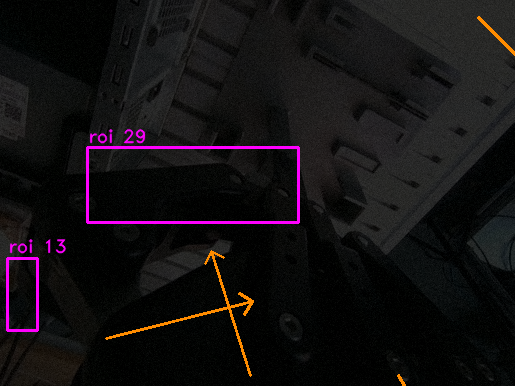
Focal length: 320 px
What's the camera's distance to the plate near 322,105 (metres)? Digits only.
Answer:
0.35
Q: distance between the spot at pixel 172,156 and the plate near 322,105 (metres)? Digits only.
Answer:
0.19
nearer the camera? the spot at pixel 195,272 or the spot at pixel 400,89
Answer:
spot at pixel 195,272
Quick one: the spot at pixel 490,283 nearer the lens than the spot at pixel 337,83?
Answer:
No.
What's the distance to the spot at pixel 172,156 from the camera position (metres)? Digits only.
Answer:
0.39
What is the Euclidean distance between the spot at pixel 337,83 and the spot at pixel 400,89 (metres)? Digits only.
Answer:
0.07
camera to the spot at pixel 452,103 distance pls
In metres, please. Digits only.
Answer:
0.34
